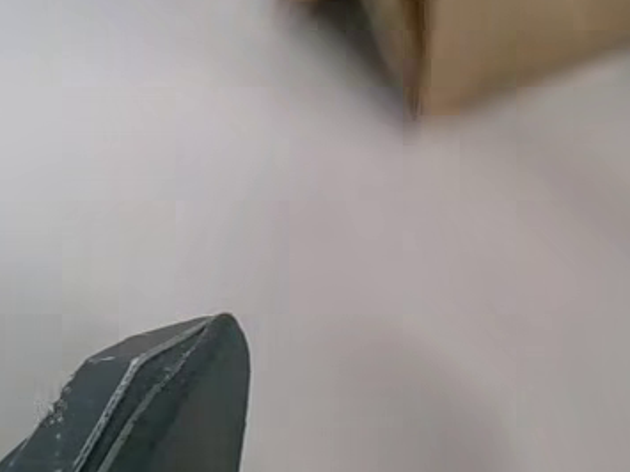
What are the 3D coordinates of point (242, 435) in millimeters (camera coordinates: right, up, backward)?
(-10, -27, -93)

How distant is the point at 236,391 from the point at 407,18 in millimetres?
145

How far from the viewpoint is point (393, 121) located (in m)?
0.208

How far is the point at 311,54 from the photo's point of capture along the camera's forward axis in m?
0.221

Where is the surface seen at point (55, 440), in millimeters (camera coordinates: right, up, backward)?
(-23, -19, -65)

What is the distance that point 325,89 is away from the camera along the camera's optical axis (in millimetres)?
211

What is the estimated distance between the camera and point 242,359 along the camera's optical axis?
9.5cm

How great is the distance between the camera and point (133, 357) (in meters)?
0.078

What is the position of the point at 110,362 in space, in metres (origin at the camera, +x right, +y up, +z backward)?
(-0.021, -0.013, -0.076)

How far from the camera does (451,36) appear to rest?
206 millimetres

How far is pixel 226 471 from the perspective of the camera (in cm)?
8.6

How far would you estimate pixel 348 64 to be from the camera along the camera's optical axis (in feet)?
0.725

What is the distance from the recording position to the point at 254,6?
230 millimetres

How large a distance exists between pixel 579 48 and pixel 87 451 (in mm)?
233
